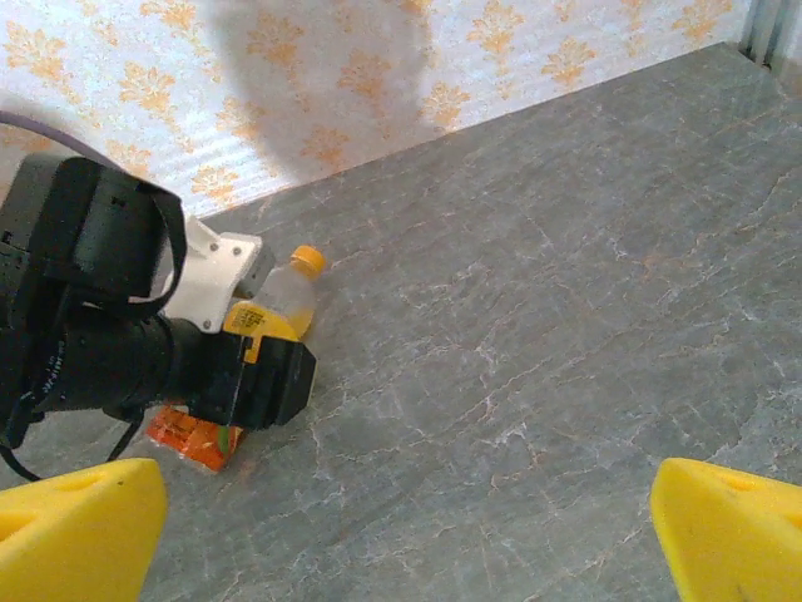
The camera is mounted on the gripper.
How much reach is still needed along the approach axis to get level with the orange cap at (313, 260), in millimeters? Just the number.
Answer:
342
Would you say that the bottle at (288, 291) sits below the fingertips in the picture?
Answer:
nope
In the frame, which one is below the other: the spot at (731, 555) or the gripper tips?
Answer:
the spot at (731, 555)
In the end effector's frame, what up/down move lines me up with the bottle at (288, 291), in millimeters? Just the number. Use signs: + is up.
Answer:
-112
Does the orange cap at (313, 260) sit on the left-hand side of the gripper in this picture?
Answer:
yep
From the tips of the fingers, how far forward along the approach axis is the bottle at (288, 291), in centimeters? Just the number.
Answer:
32.1
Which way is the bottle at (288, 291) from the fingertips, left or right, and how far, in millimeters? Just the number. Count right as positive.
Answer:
-104
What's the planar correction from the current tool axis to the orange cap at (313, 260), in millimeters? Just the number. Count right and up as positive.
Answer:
-83, -91
